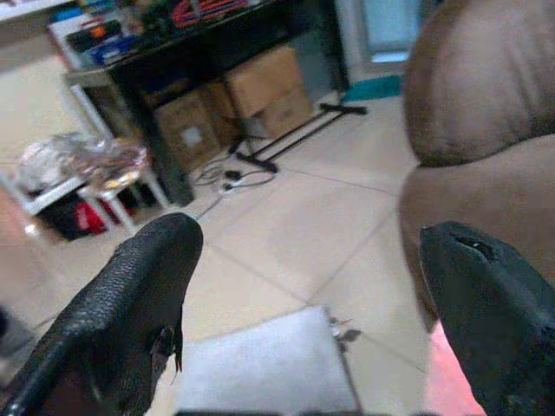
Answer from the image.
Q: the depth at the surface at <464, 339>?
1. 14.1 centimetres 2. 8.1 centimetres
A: 2
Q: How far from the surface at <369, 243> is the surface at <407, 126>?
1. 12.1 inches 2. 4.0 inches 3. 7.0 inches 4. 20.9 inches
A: 4
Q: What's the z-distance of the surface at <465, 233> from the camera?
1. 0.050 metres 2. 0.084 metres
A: 2
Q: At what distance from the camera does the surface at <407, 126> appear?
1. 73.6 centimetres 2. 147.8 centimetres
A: 1
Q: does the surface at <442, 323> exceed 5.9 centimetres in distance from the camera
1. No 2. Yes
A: 2
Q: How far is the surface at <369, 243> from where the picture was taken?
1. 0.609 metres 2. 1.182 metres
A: 2
